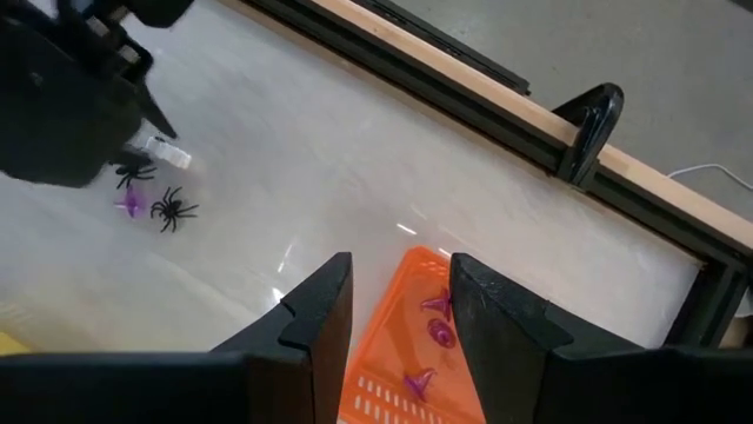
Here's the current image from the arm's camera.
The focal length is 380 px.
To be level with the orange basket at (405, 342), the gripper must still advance 13 cm.
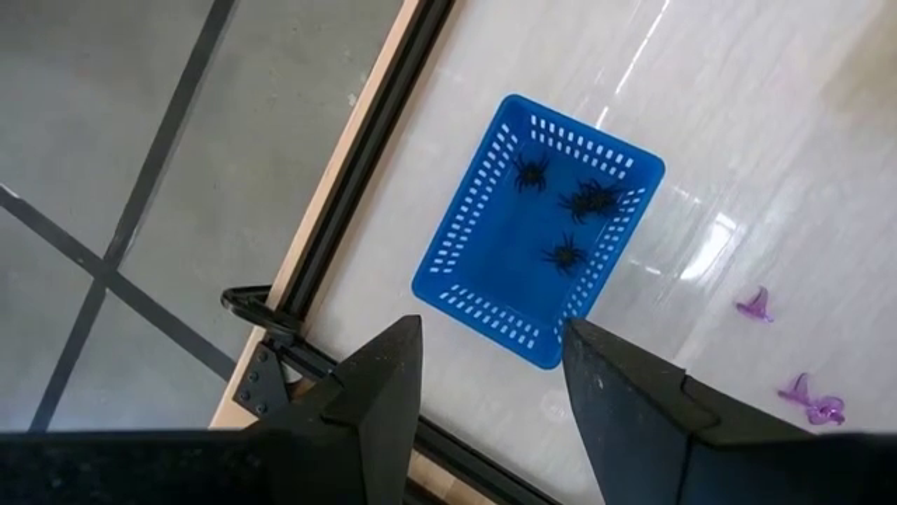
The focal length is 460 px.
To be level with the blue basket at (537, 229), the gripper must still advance 24 cm.
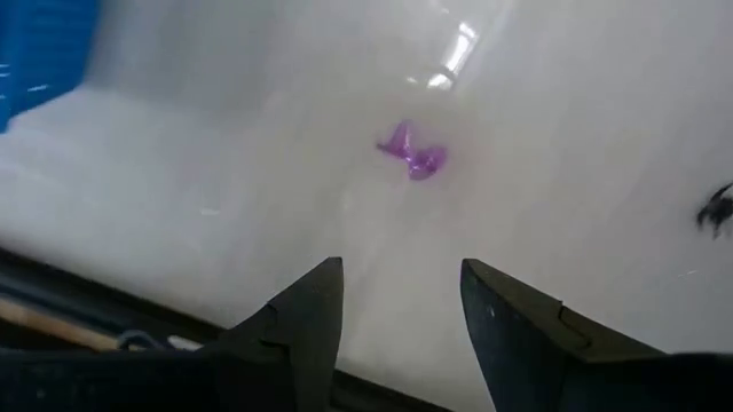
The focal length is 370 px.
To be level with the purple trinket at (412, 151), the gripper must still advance 11 cm.
